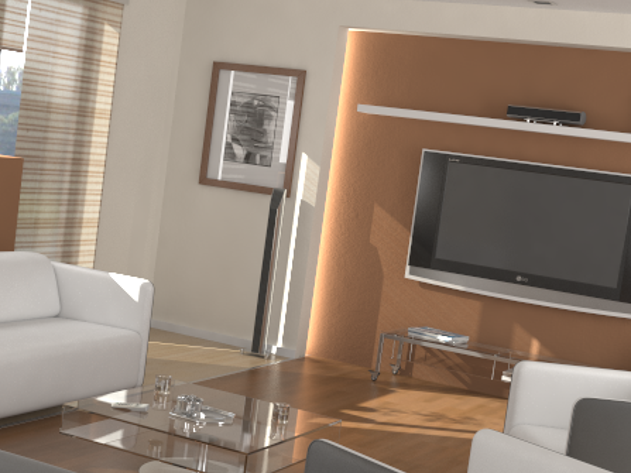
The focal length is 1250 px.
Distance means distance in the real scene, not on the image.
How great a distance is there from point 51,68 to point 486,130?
2.87m

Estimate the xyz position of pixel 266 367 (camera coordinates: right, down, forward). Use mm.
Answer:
(-328, 868, 8253)

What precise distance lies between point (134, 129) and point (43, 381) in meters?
3.08

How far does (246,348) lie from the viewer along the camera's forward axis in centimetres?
888

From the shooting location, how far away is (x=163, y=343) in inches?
339

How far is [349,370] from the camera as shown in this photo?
28.1ft

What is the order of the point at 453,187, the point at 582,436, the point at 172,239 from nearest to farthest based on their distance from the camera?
the point at 582,436
the point at 453,187
the point at 172,239

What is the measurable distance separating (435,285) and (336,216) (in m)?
0.87

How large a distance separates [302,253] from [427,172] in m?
1.02

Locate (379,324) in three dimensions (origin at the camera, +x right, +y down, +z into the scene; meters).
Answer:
(0.44, 0.61, 8.74)

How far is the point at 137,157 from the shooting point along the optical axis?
879 cm

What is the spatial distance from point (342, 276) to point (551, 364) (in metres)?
3.22

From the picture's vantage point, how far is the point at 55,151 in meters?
7.90

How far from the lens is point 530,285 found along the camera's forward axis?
322 inches

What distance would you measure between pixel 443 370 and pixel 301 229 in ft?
4.50

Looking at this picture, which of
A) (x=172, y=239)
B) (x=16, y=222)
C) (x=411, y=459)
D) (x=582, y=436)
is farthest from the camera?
(x=172, y=239)

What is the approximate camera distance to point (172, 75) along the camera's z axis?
9.05 metres

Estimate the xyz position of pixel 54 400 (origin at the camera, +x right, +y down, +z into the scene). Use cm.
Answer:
(-129, 81, 610)

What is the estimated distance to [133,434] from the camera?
5359 millimetres

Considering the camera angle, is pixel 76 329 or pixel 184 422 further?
pixel 76 329

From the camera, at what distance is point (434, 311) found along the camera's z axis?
338 inches

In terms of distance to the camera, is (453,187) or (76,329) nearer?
(76,329)

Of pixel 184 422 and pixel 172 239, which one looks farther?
pixel 172 239
